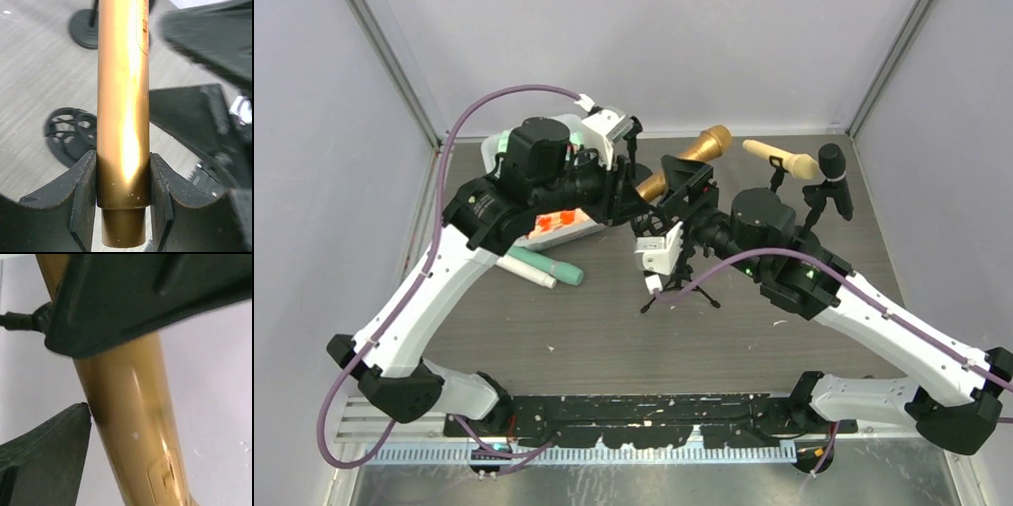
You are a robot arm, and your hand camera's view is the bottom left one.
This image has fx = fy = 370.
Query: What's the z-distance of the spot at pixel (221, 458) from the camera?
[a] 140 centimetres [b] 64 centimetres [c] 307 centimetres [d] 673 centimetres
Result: [b] 64 centimetres
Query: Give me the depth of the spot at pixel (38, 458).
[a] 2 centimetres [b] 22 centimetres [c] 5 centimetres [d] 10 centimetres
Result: [d] 10 centimetres
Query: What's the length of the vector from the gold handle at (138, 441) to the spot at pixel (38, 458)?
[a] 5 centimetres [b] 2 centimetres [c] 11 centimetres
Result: [a] 5 centimetres
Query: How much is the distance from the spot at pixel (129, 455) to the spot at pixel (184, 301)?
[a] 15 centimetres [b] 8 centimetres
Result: [b] 8 centimetres
